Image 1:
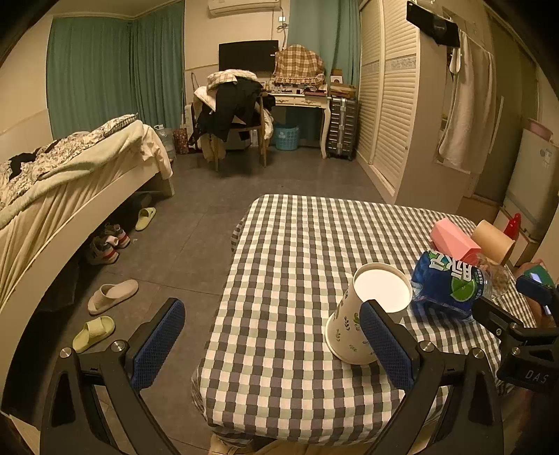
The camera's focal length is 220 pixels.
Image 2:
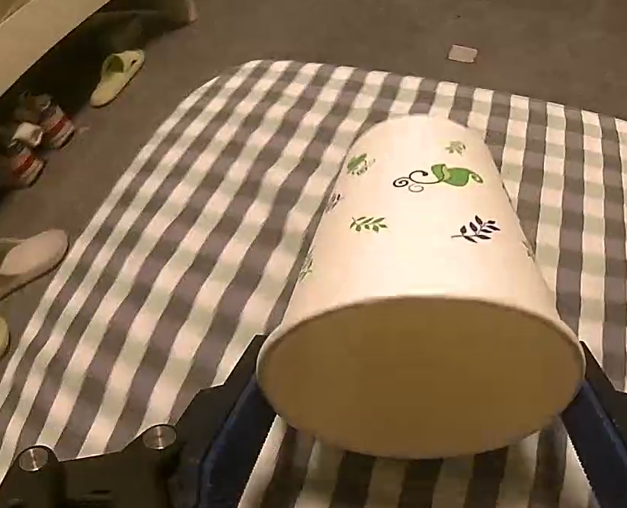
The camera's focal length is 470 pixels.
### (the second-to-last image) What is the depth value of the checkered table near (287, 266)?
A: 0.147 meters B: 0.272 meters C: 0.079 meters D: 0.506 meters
B

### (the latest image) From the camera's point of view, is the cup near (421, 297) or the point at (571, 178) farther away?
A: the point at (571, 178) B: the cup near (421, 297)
A

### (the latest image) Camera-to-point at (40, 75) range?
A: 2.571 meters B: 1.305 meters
B

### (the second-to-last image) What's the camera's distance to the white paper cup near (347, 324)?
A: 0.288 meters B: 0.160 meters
B

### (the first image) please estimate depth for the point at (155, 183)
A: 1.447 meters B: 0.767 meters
A

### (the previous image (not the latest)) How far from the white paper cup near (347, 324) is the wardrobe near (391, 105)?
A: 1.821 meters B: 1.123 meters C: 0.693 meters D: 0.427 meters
A

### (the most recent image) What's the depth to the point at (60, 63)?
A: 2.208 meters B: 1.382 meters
B

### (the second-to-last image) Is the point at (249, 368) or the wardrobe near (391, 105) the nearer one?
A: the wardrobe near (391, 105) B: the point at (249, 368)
B

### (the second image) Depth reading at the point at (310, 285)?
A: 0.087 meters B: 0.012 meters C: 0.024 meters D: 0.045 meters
A

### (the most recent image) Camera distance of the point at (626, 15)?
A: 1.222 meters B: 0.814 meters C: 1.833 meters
A

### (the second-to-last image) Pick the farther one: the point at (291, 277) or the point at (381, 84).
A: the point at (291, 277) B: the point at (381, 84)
B

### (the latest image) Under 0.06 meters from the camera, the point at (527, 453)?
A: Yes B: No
B

